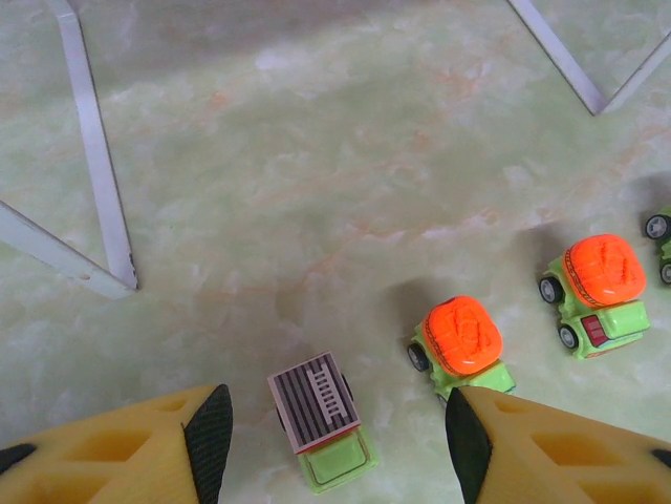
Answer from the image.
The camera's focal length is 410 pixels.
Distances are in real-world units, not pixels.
The straight-line distance between the spot at pixel x=188, y=487 and the spot at pixel x=543, y=455 is 5.8 cm.
From the look of it, the spot at pixel x=29, y=487 is 5.5 cm from the camera.
The camera is separated from the spot at pixel x=60, y=336 by 19.4 cm.
Comparing the spot at pixel x=191, y=96 with the spot at pixel x=543, y=455, the object at greater depth is the spot at pixel x=191, y=96.
